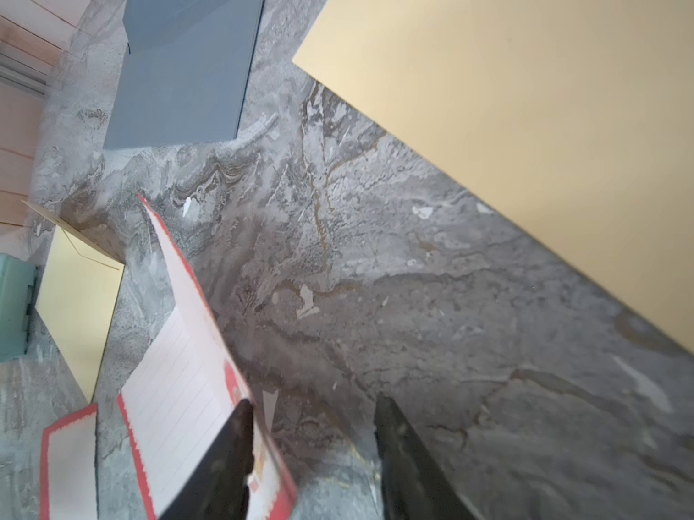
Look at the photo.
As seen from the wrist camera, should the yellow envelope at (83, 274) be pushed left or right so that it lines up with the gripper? Right
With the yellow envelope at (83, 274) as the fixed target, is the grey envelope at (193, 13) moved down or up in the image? Down
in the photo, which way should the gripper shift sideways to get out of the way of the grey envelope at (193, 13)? Right
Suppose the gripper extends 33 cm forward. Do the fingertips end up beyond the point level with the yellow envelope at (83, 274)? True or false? True
